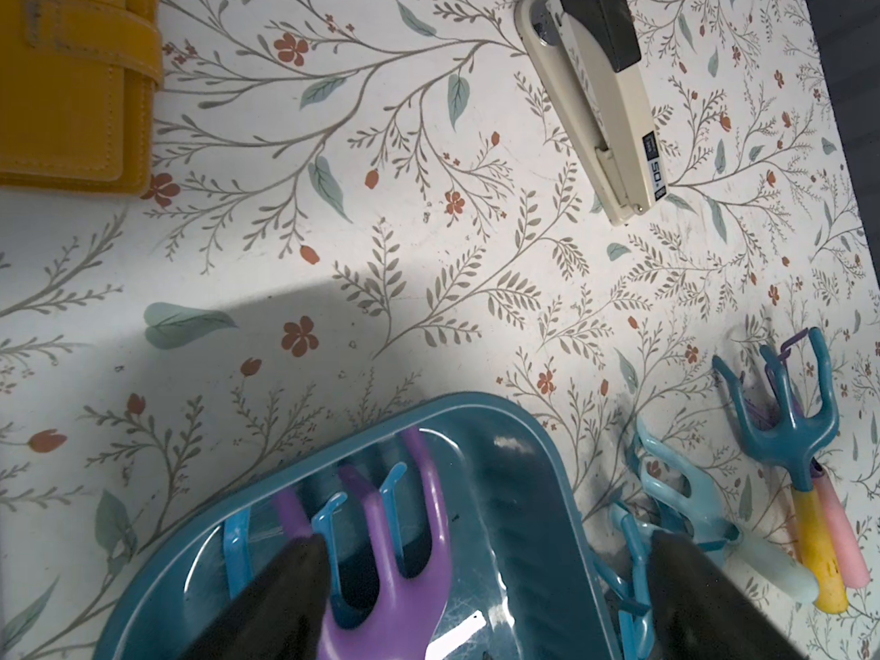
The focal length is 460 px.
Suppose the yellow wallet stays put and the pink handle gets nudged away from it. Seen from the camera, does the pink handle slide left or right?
right
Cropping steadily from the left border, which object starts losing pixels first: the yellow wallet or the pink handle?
the yellow wallet
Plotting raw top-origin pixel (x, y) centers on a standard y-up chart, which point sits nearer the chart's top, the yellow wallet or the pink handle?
the pink handle
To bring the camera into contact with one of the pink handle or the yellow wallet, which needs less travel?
the yellow wallet
